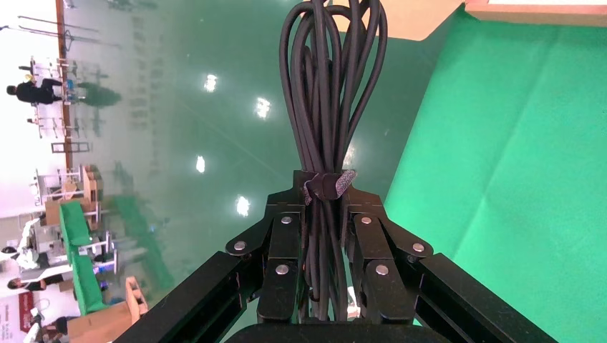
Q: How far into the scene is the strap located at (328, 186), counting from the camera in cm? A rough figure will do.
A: 14 centimeters
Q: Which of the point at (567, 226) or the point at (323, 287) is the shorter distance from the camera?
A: the point at (323, 287)
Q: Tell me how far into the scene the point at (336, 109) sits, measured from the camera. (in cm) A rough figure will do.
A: 15 centimeters
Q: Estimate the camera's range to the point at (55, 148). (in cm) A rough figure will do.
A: 277 centimeters
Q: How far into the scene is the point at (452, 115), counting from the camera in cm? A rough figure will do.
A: 38 centimeters
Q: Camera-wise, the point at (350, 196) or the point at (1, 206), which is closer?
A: the point at (350, 196)
